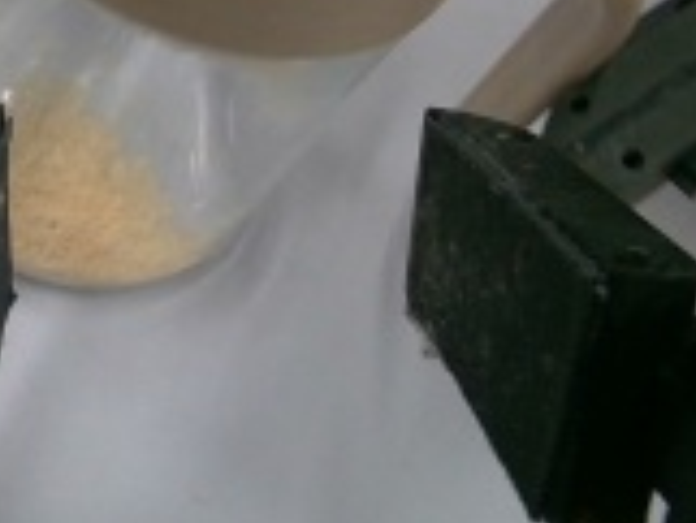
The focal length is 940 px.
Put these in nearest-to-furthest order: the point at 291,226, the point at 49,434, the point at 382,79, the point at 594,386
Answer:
the point at 594,386 < the point at 49,434 < the point at 291,226 < the point at 382,79

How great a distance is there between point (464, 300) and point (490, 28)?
0.178m

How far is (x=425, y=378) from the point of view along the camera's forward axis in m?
0.203

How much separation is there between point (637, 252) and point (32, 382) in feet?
0.368

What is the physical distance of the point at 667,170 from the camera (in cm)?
16.3

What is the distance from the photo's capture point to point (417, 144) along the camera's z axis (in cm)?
23.1

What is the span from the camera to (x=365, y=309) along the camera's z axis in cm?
20.3

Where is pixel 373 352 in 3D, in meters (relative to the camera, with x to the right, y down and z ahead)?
(0.004, 0.018, 0.200)

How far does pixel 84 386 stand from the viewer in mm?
165

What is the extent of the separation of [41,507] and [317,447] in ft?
0.179

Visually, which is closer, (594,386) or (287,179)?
(594,386)

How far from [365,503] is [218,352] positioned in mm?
38

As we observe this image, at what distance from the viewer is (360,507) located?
0.602 ft

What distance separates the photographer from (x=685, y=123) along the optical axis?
0.158 m

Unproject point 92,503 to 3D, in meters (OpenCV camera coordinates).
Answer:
(-0.043, 0.041, 0.158)

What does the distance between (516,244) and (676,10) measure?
0.292ft

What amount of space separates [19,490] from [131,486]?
0.065 feet

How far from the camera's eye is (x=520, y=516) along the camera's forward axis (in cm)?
20.1

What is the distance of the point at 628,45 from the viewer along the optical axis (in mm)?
161

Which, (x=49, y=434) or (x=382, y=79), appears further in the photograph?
(x=382, y=79)

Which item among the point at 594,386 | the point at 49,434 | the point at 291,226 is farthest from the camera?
the point at 291,226

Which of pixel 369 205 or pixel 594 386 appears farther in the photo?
pixel 369 205

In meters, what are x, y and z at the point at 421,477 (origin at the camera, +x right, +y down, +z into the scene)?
(0.013, 0.041, 0.193)
